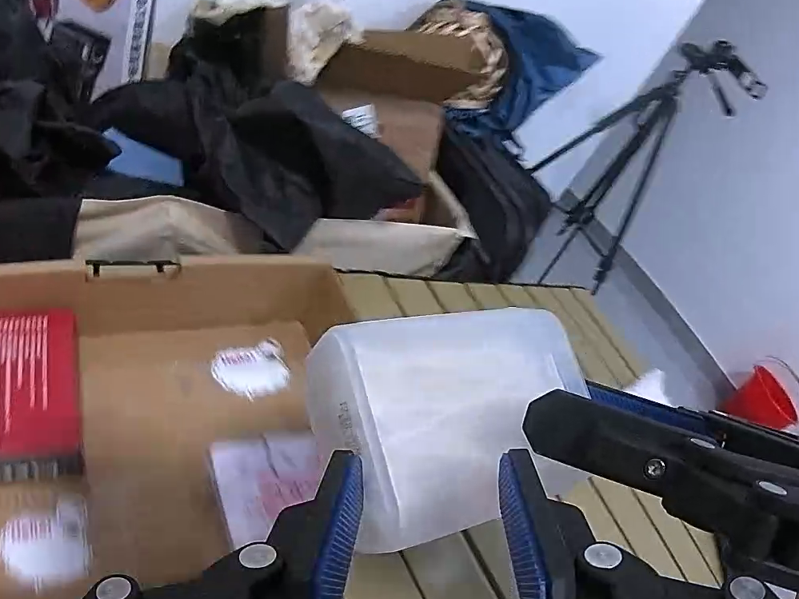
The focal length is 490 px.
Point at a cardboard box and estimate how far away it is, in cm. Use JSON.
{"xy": [190, 353], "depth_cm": 33.7}
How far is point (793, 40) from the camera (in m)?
1.52
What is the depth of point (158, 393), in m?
0.30
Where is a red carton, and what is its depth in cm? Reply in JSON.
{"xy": [8, 371], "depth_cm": 21.4}
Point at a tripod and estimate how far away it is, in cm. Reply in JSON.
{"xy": [653, 107], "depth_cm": 99.9}
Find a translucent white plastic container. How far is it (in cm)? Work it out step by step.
Location: (430, 396)
Endpoints: (419, 317), (486, 520)
Size in pixels = √((486 − 419)² + (520 − 317)²) = 214 px
Actual size ≈ 6.5 cm
Depth = focal length × actual size / size in pixels = 490 × 6.5 / 214 = 14.9 cm
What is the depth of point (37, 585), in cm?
18.1
